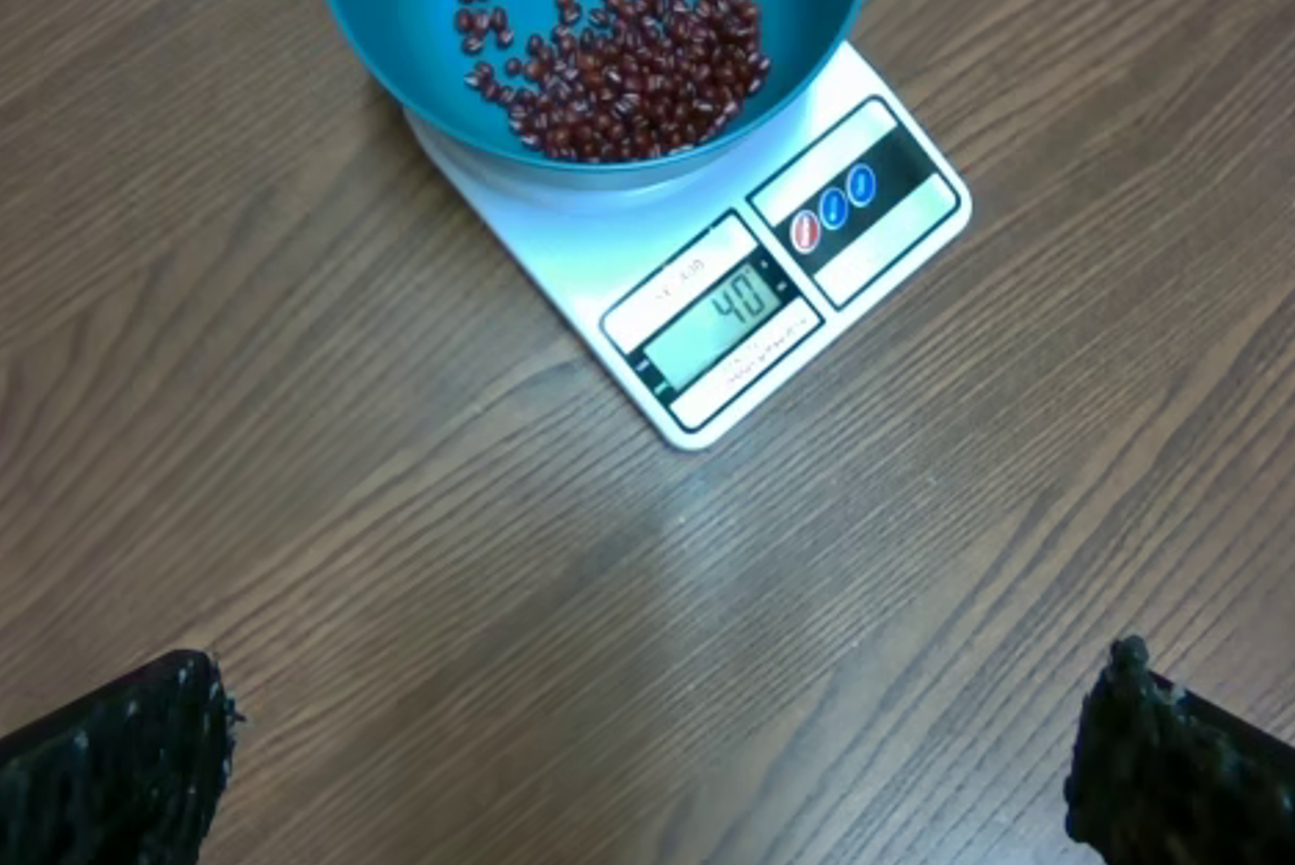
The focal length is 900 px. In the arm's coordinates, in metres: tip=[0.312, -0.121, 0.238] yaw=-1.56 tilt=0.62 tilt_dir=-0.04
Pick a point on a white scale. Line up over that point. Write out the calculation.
White scale: at (708, 269)
Spot straight below the gripper: (638, 581)
Offset right in the image: about 0.024 m
Offset up in the image: about 0.115 m
Image right, in the arm's axes = (cos(yaw), sin(yaw)) = (cos(-1.56), sin(-1.56)) = (0.011, -1.000)
Image up, in the arm's axes = (-sin(yaw), cos(yaw)) = (1.000, 0.011)
Move = offset right * image right + offset up * image up = 0.024 * (0.011, -1.000) + 0.115 * (1.000, 0.011) = (0.115, -0.023) m
Goal = tip + move = (0.312, -0.121) + (0.115, -0.023) = (0.427, -0.144) m
Distance to move = sqrt(0.115^2 + (-0.023)^2) = 0.117 m
Lined up to begin with (within 0.02 m)? 0.117 >= 0.02, so no
